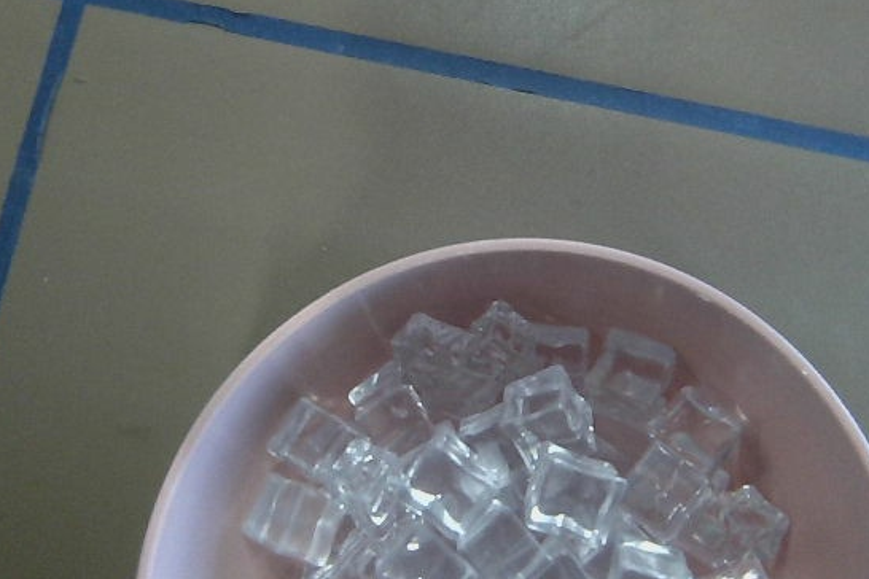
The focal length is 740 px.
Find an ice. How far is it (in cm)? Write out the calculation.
Location: (293, 520)
Edge pixels: (254, 505), (335, 535)
Apparent span = sqrt((335 - 254)**2 + (535 - 505)**2) = 86 px
True span ~ 2.8 cm
Distance from the camera = focal length * true span / apparent span = 740 * 2.8 / 86 = 24.1 cm
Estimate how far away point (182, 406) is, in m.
0.292
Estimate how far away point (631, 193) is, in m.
0.299
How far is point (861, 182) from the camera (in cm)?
29.9
